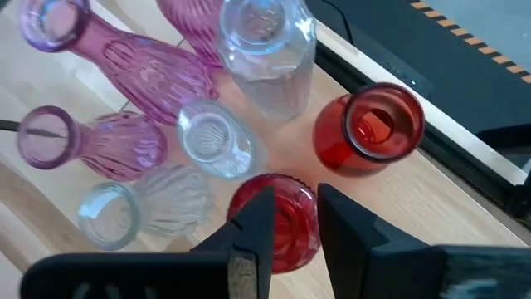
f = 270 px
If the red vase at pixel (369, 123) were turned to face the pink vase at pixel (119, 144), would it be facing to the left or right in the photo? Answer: left
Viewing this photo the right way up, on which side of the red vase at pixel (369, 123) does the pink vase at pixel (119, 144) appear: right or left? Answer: left
